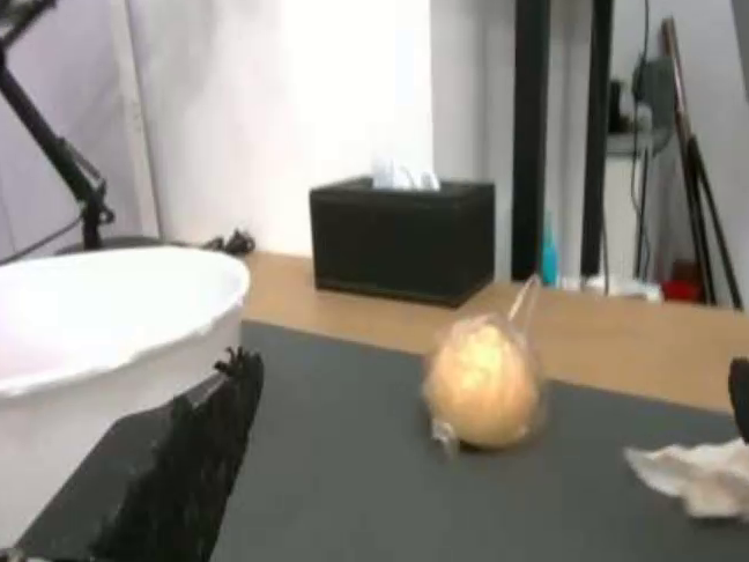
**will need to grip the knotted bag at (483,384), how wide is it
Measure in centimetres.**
approx. 8.0 centimetres

